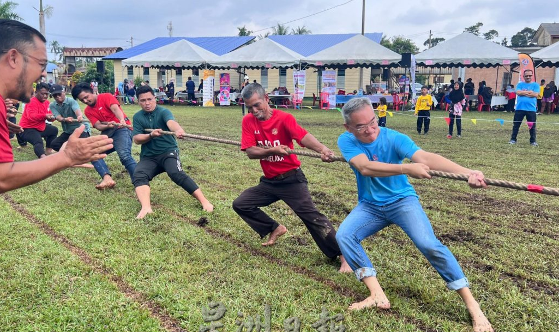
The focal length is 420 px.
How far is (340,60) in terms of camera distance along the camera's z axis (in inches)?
806

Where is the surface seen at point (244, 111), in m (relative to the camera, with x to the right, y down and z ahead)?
(-1.44, -2.24, 17.42)

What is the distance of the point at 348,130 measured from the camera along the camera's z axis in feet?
10.7

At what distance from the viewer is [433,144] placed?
11112 millimetres

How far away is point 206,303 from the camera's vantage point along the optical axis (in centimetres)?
312

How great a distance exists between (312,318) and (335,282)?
2.06 ft

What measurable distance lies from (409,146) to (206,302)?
189cm

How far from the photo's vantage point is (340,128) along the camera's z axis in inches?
567

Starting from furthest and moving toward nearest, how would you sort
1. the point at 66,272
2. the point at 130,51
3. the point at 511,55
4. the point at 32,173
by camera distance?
1. the point at 130,51
2. the point at 511,55
3. the point at 66,272
4. the point at 32,173

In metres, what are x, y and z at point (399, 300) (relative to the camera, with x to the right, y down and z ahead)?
(0.90, 1.01, 3.20)

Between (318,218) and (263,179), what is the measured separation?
29.8 inches

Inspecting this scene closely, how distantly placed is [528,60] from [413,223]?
1453 centimetres

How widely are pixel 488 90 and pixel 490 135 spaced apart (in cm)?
1160

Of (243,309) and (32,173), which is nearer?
(32,173)

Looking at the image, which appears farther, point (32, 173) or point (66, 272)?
point (66, 272)

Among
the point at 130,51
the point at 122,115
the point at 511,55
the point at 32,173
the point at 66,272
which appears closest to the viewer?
the point at 32,173

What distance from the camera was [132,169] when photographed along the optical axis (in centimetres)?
612

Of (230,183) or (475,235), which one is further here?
(230,183)

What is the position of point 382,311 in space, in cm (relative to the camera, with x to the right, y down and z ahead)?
(73, 104, 304)

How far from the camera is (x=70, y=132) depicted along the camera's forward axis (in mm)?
7720

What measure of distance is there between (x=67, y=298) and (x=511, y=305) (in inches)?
129

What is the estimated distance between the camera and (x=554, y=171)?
762 centimetres

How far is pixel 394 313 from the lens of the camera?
3036 millimetres
